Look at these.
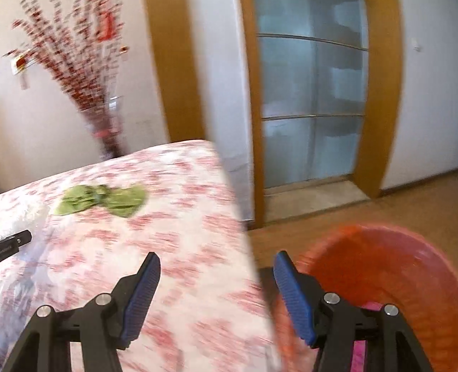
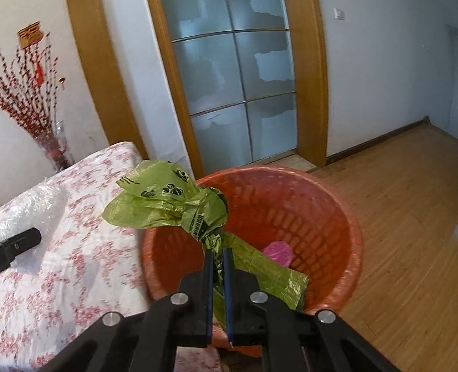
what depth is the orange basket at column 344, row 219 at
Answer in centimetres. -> Close to 25.5 centimeters.
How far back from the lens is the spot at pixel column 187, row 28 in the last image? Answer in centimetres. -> The depth is 107.2 centimeters.
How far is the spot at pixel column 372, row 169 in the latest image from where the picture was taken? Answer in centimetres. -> 157.1 centimeters or so.
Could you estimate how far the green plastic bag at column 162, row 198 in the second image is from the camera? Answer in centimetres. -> Depth: 13.1 centimeters.
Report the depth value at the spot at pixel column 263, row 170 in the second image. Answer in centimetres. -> 36.7 centimeters or so.
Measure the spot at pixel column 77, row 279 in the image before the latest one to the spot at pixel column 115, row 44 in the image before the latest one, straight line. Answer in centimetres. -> Roughly 60.5 centimeters in a straight line.
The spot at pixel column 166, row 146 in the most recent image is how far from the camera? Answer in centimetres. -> The camera is 109.5 centimeters from the spot at pixel column 166, row 146 in the most recent image.
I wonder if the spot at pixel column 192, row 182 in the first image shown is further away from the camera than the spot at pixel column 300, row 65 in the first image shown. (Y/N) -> N
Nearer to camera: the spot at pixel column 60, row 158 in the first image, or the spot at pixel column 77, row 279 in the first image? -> The closer one is the spot at pixel column 77, row 279 in the first image.
